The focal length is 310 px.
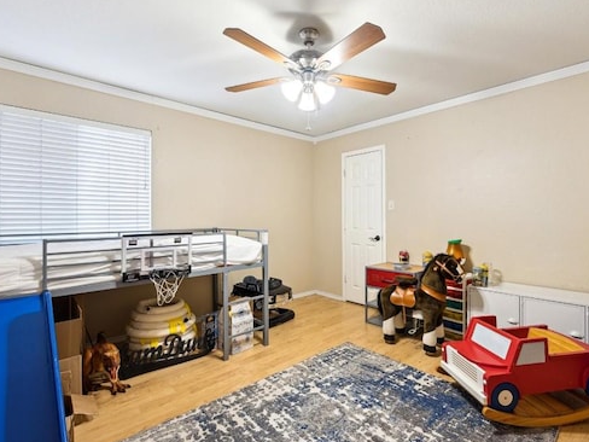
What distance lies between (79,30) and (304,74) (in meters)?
1.53

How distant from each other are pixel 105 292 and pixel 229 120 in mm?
2336

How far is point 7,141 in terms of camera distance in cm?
261

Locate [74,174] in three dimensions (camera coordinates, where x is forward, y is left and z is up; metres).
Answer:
(2.89, 1.97, 0.42)

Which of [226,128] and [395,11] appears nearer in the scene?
[395,11]

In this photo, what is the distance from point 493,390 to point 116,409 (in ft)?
7.69

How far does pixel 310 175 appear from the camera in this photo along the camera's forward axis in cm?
483

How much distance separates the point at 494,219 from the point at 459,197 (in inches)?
16.4

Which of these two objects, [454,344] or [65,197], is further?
[65,197]

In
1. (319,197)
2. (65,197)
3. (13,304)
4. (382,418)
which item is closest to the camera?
(13,304)

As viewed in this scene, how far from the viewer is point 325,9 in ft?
6.07

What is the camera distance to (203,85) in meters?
2.98

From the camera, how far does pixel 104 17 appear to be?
2.00 metres

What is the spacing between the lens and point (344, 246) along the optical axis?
14.4 feet

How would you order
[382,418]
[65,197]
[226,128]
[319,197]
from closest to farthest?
[382,418], [65,197], [226,128], [319,197]

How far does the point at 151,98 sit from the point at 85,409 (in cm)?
278

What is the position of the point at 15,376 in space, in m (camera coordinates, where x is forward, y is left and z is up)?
(1.25, 1.08, -0.61)

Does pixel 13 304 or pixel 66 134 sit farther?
pixel 66 134

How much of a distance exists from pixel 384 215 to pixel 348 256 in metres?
0.83

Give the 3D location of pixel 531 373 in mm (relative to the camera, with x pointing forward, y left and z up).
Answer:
(1719, -1416, -908)

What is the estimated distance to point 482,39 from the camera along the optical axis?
82.8 inches

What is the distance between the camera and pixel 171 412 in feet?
6.47

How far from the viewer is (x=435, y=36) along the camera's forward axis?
6.85 ft
